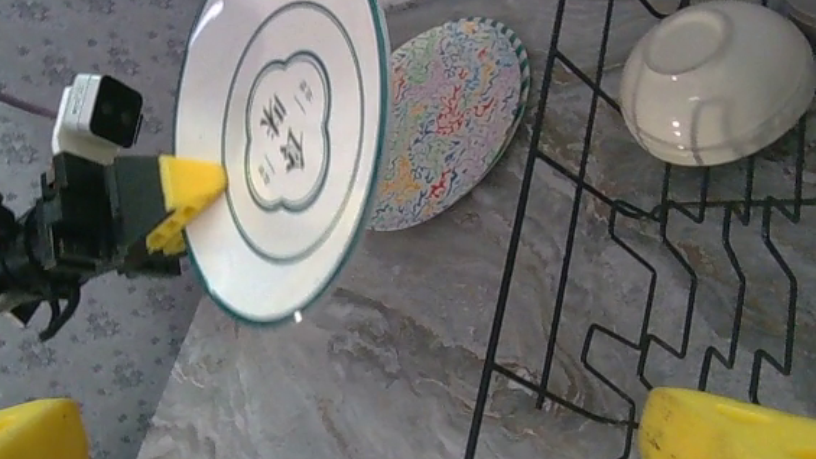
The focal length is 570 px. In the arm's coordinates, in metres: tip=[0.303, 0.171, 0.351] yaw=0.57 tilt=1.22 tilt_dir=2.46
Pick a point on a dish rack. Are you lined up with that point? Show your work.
Dish rack: at (756, 210)
Where the gripper would land if lowered straight down: below the image
Error right in the image ≈ 0.063 m
Error up in the image ≈ 0.193 m
Image right, in the arm's axes = (cos(yaw), sin(yaw)) = (cos(0.57), sin(0.57)) = (0.842, 0.540)
Image up, in the arm's axes = (-sin(yaw), cos(yaw)) = (-0.540, 0.842)
Move = error right × image right + error up × image up = 0.063 × (0.842, 0.540) + 0.193 × (-0.540, 0.842) = (-0.051, 0.197) m
Target = tip + move = (0.303, 0.171) + (-0.051, 0.197) = (0.252, 0.368) m
Distance to move = √((-0.051)² + 0.197²) = 0.203 m
Lined up (within 0.02 m)? 0.203 ≥ 0.02, so no
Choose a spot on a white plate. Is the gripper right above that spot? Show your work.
White plate: at (285, 77)
Where the gripper would land if lowered straight down: below the image
Error right in the image ≈ -0.090 m
Error up in the image ≈ 0.204 m
Image right, in the arm's axes = (cos(yaw), sin(yaw)) = (cos(0.57), sin(0.57)) = (0.842, 0.540)
Image up, in the arm's axes = (-sin(yaw), cos(yaw)) = (-0.540, 0.842)
Move = error right × image right + error up × image up = -0.090 × (0.842, 0.540) + 0.204 × (-0.540, 0.842) = (-0.186, 0.123) m
Target = tip + move = (0.303, 0.171) + (-0.186, 0.123) = (0.117, 0.294) m
Distance to move = √((-0.186)² + 0.123²) = 0.223 m
Lined up (within 0.02 m)? 0.223 ≥ 0.02, so no
